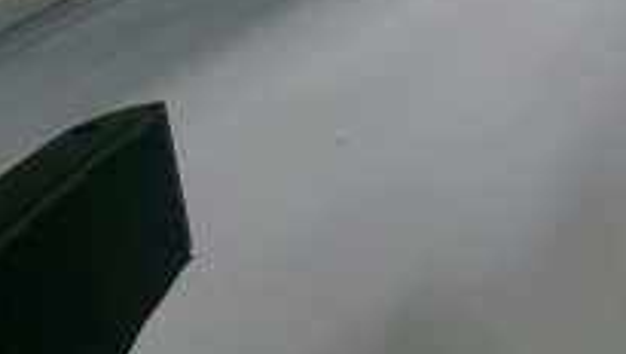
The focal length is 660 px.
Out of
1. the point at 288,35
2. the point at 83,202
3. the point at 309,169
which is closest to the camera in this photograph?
the point at 83,202

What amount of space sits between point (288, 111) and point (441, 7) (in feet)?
0.185

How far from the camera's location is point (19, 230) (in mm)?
72

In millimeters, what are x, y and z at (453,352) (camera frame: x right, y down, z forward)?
(30, 37, 139)

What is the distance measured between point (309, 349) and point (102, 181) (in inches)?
2.96

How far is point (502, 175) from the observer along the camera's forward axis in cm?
16.0

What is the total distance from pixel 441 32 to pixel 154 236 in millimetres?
120

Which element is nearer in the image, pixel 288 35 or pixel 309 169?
pixel 309 169

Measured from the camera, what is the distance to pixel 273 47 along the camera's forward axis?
0.192 m

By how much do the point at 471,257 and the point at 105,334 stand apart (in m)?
0.089

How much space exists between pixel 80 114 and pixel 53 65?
2.1 centimetres

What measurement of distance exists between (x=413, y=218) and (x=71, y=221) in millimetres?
93

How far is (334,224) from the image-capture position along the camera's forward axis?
15.9cm

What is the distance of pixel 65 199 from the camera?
0.078 m

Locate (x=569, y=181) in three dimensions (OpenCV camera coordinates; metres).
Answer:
(0.063, 0.001, 0.156)

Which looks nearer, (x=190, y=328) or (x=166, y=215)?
(x=166, y=215)

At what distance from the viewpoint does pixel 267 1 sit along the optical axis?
20.1 cm

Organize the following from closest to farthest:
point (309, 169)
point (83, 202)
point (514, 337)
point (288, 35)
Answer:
point (83, 202), point (514, 337), point (309, 169), point (288, 35)

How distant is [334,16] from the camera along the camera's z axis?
0.195 meters

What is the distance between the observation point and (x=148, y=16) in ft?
0.668

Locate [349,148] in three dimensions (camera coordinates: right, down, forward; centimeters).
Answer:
(1.0, -0.7, 17.0)

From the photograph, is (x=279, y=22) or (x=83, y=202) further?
(x=279, y=22)

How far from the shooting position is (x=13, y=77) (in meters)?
0.197
